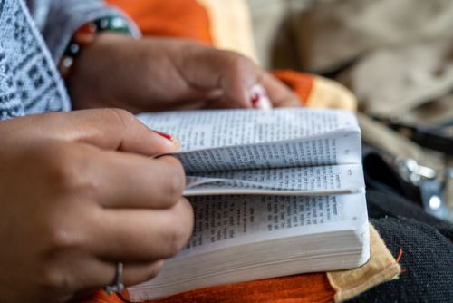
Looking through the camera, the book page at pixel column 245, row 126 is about 463 millimeters away.
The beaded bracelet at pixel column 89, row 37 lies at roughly 578 millimeters from the camera.
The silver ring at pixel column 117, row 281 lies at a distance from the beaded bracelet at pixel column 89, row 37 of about 250 millimeters.
